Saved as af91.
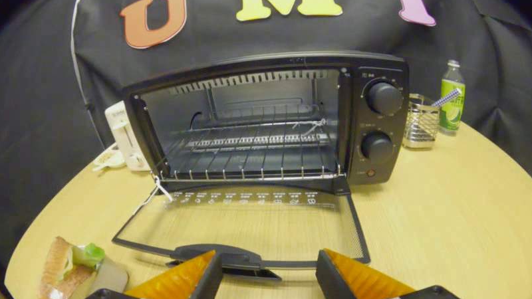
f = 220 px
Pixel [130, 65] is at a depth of 68.5 cm.
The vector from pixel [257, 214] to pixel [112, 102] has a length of 85.9 cm.
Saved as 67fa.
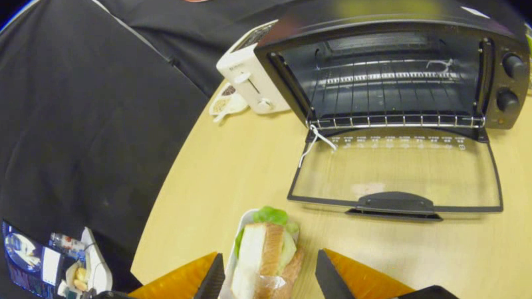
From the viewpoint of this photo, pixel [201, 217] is 38.0 cm away.
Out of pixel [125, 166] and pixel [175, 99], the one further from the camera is pixel [175, 99].
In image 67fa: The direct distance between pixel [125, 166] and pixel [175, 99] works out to 40.0 cm.
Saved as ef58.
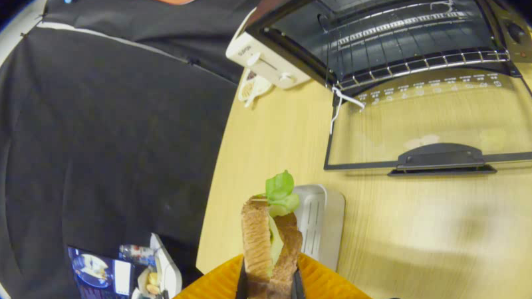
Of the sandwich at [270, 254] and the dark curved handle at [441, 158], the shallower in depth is the sandwich.
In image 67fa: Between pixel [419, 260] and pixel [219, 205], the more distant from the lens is pixel [219, 205].
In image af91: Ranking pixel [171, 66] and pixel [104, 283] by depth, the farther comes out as pixel [171, 66].
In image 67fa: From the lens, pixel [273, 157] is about 40.2 cm away.
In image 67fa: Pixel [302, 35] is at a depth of 20.8 cm.
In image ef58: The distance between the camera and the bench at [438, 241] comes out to 15.7 cm.
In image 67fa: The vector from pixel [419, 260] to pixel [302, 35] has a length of 32.9 cm.
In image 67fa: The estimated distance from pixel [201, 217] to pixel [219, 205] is 4.4 cm.
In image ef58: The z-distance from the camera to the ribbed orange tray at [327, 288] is 8.3 cm.
